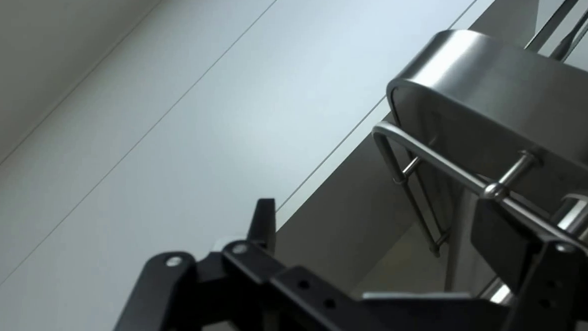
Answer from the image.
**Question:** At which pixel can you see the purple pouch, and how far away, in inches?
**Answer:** Not in frame.

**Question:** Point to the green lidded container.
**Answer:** Not in this picture.

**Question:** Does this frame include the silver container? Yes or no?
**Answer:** Yes.

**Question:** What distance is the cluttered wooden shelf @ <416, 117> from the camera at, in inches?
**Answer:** No cluttered wooden shelf in view.

